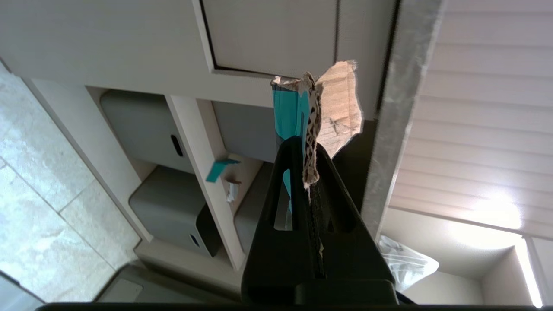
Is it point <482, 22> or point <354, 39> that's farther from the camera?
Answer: point <482, 22>
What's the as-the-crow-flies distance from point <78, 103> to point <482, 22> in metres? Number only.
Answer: 1.009
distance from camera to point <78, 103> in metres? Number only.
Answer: 0.730
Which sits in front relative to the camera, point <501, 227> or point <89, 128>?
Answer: point <89, 128>
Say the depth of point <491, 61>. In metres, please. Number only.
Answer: 0.673
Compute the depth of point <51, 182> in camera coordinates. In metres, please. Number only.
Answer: 0.734
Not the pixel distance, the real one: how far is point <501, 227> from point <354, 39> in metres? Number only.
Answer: 1.051
